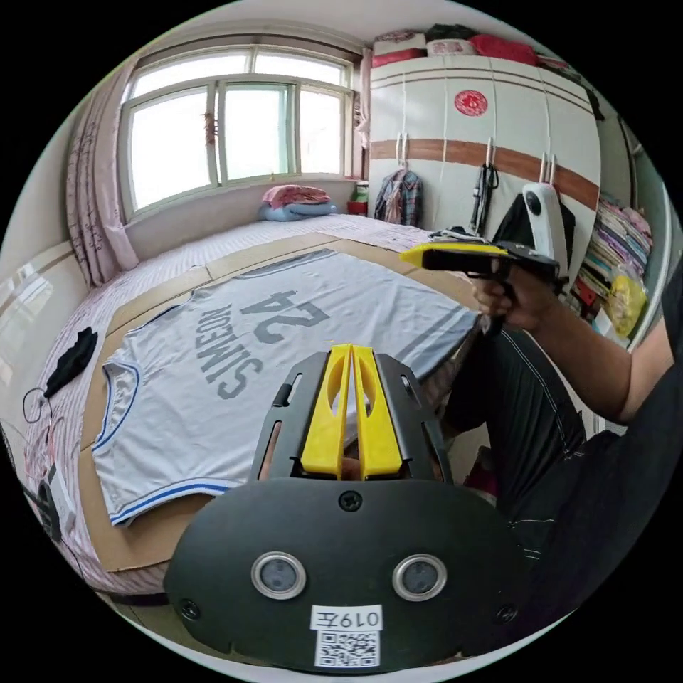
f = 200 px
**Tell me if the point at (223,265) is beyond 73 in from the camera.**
Nope

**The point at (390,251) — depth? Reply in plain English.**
Seen from the camera, the point at (390,251) lies at a depth of 39.0 in.

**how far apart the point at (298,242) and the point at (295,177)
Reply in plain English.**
The point at (295,177) lies at a distance from the point at (298,242) of about 89.6 in.

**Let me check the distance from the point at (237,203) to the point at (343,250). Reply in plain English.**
The distance separating the point at (237,203) and the point at (343,250) is roughly 81.8 in.

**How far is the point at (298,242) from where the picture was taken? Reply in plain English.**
Relative to the camera, the point at (298,242) sits at a depth of 44.9 in.

